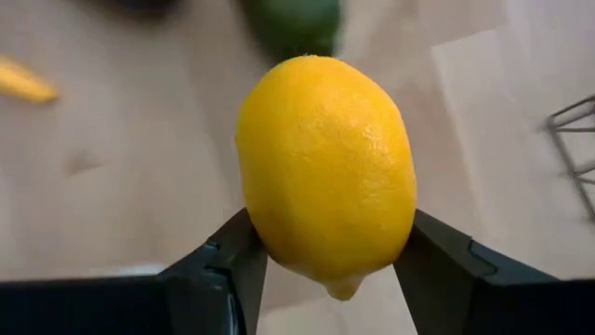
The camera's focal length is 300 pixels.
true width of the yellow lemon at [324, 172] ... 4.4 cm
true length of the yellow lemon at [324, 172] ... 6.9 cm
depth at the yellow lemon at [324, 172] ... 7.0 cm
